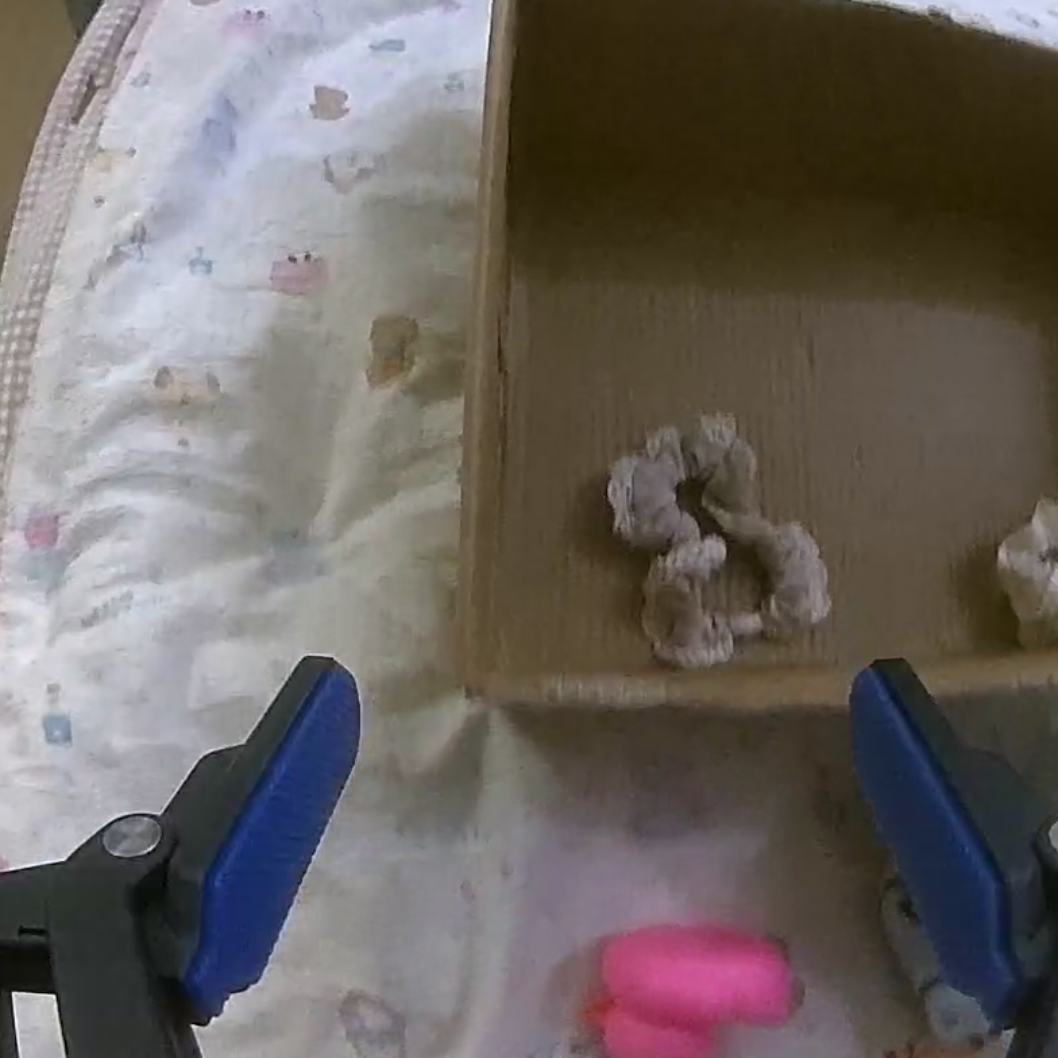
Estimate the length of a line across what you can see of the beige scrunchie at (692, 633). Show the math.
Physical size ≈ 6.8 cm
Edges: (685, 432), (746, 639)
Size in pixels = √((746 - 685)² + (639 - 432)²) = 216 px
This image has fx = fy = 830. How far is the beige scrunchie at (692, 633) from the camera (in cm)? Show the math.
Depth = focal length · physical size / size in pixels = 830 · 6.8 / 216 = 26.1 cm
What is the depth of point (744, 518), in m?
0.255
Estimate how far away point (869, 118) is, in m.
0.253
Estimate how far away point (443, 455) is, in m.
0.276
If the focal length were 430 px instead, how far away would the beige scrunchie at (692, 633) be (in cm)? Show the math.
Depth = focal length · physical size / size in pixels = 430 · 6.8 / 216 = 13.5 cm
